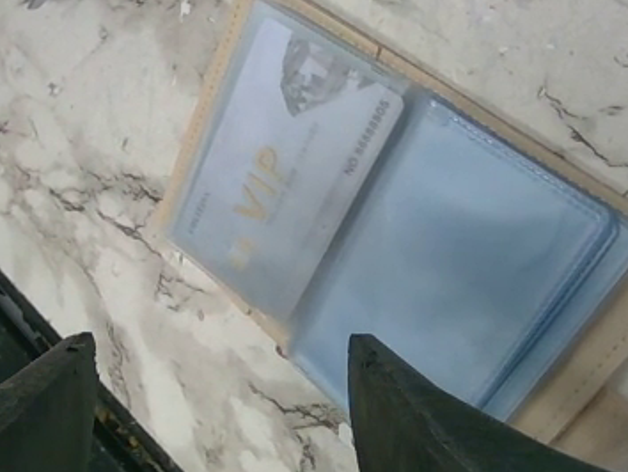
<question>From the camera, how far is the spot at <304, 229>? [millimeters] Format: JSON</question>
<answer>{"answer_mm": 224}</answer>
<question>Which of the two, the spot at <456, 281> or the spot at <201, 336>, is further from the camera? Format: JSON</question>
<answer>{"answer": "spot at <201, 336>"}</answer>
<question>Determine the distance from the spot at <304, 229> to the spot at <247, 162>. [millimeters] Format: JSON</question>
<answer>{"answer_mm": 30}</answer>
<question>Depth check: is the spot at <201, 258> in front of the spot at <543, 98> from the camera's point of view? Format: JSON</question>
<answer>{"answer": false}</answer>
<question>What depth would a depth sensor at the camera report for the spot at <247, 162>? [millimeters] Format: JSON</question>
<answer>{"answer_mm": 230}</answer>
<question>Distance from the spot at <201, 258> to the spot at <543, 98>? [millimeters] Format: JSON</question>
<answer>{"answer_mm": 127}</answer>
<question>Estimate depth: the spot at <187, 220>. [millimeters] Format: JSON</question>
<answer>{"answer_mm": 249}</answer>
